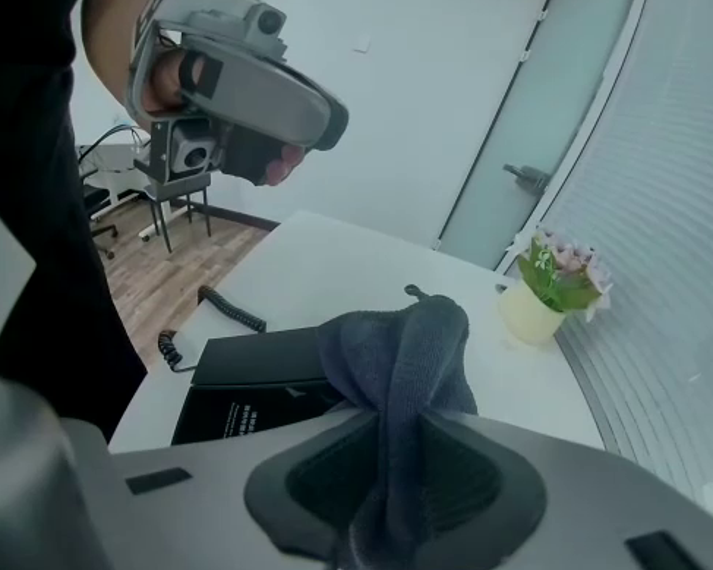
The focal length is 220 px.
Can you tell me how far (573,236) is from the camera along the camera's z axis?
14.84 inches

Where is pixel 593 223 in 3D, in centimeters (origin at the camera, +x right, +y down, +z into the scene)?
(52.1, -15.0, 31.5)

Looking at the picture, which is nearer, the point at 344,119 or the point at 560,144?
the point at 344,119

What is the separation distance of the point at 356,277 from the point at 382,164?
4.171 ft

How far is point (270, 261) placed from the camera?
1.133 ft

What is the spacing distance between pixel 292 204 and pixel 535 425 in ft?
5.902

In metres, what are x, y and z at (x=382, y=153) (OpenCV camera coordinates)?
(0.145, -0.852, 1.308)

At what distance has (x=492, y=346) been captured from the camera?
0.302 m

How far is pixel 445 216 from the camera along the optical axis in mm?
1460

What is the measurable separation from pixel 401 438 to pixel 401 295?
273mm

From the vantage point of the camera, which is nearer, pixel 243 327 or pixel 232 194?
pixel 243 327

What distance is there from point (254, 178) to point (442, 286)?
35.4 centimetres

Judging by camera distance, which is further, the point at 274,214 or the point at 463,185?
the point at 274,214

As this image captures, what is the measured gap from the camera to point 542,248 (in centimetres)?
29.3

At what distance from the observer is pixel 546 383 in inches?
10.07

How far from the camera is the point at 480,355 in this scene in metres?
0.284

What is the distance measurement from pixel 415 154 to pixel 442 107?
33.9 centimetres

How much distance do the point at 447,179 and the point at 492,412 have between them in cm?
146.3

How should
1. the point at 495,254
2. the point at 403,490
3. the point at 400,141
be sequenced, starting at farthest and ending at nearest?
1. the point at 400,141
2. the point at 495,254
3. the point at 403,490

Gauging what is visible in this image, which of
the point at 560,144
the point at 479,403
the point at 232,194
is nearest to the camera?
the point at 479,403

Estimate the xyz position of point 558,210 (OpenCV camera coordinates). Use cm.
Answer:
(54.1, -21.7, 43.6)

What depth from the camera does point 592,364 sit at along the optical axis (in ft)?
0.837

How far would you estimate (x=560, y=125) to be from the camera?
0.440m
